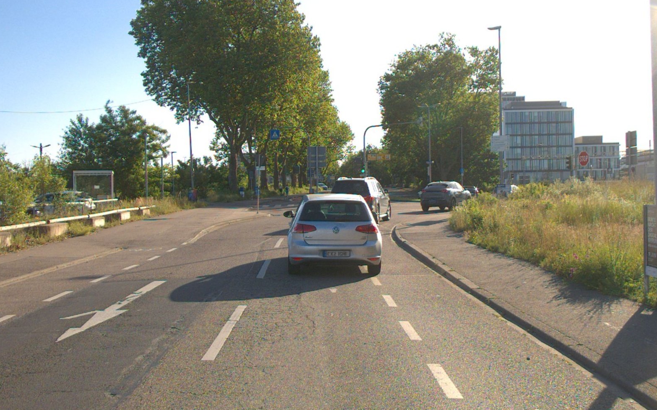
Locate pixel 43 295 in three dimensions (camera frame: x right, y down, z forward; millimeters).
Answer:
(-4545, 1373, 10837)

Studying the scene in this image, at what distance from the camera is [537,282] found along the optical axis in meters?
10.8

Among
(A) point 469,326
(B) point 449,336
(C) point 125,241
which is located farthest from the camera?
(C) point 125,241

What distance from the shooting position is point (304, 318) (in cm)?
815

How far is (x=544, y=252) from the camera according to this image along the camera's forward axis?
43.9 ft

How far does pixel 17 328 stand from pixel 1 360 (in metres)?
1.87

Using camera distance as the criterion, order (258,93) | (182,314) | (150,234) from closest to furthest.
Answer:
(182,314) < (150,234) < (258,93)

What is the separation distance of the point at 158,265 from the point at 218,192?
56.4m

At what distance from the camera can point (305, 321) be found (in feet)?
26.5

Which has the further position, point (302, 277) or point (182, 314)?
point (302, 277)

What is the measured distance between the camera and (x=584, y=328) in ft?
24.6

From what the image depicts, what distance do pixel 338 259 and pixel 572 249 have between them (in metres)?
3.99

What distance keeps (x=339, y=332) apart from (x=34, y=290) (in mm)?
6389

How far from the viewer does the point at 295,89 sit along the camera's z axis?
67.6 metres

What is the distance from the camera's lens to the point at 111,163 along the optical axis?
1727 inches

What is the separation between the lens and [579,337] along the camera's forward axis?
7035 mm

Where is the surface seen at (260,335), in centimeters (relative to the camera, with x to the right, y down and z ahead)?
(-72, 131, 717)

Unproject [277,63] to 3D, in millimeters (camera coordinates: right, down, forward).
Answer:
(-4982, -13240, 66136)

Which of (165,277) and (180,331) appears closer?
(180,331)

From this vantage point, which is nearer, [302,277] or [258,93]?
[302,277]

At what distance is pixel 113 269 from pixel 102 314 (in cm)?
589

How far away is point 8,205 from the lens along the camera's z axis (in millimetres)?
23124

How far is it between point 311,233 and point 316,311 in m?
3.29
